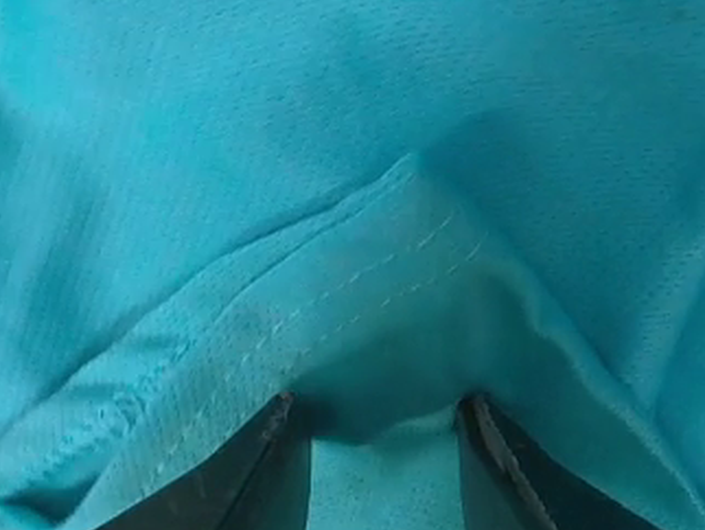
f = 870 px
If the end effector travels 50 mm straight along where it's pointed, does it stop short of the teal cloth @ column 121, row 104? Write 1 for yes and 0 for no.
0
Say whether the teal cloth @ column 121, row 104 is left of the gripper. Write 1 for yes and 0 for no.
1
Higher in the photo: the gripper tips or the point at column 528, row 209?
the point at column 528, row 209
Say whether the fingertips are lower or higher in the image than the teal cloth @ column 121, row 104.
lower
